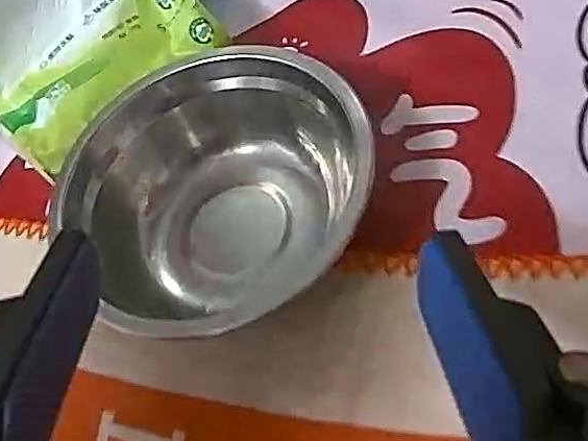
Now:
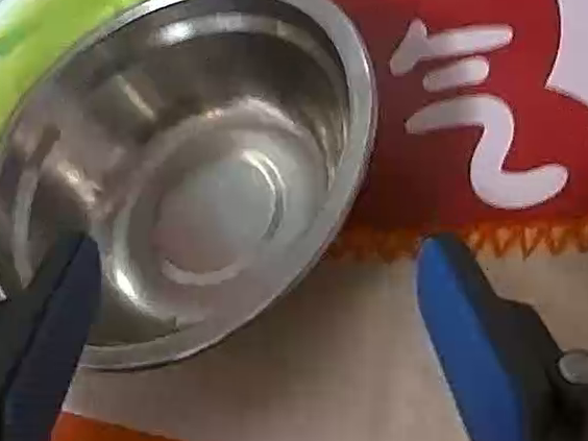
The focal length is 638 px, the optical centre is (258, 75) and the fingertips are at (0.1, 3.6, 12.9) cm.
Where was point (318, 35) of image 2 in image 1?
[331, 102]
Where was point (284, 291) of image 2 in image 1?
[297, 293]
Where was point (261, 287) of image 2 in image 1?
[275, 288]
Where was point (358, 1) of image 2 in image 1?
[359, 70]
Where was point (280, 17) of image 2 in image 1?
[303, 84]
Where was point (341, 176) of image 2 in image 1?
[346, 210]
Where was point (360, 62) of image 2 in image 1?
[363, 126]
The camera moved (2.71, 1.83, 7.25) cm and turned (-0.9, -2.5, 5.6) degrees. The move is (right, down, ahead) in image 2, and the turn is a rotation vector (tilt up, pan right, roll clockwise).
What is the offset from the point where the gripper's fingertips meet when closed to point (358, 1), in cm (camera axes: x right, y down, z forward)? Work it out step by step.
In image 1: (359, 70)
Lens distortion: small
With the camera's turn undone = (359, 70) rotated by (0.9, 2.5, -5.6) degrees = (386, 49)
Disparity in y = 49 - 1 = 48 px
Pixels from centre = 49 - 75 = -26 px
Depth = (focal length * move down - pixels from centre * move ahead) / disparity = (638 * 1.83 - (-26) * 7.25) / 48 = (1167.54 - (-188.5)) / 48 = 1356.04 / 48 = 28.3 cm
Right of the camera = (x - centre x) * depth / focal length = (358 - 258) * 28.3 / 638 = 4.4 cm
Down from the camera = (y - centre y) * depth / focal length = (1 - 75) * 28.3 / 638 = -3.3 cm
From the fingertips = (right, down, depth) - fingertips = (4.4, -3.3, 28.3) - (0.1, 3.6, 12.9) = (4.3, -6.9, 15.4) cm
Is that point where the fingertips would close? no
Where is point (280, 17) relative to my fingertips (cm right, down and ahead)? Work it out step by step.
In image 1: (303, 84)
Lens distortion: small
With the camera's turn undone = (303, 84) rotated by (0.9, 2.5, -5.6) degrees = (331, 68)
Disparity in x = 331 - 280 = 51 px
Pixels from centre = 331 - 258 = 73 px
Depth = (focal length * move right - pixels from centre * move ahead) / disparity = (638 * 2.71 - 73 * 7.25) / 51 = (1728.98 - 529.25) / 51 = 1199.73 / 51 = 23.5 cm
Right of the camera = (x - centre x) * depth / focal length = (280 - 258) * 23.5 / 638 = 0.8 cm
Down from the camera = (y - centre y) * depth / focal length = (17 - 75) * 23.5 / 638 = -2.1 cm
From the fingertips = (right, down, depth) - fingertips = (0.8, -2.1, 23.5) - (0.1, 3.6, 12.9) = (0.7, -5.7, 10.6) cm
Is that point where the fingertips would close? no
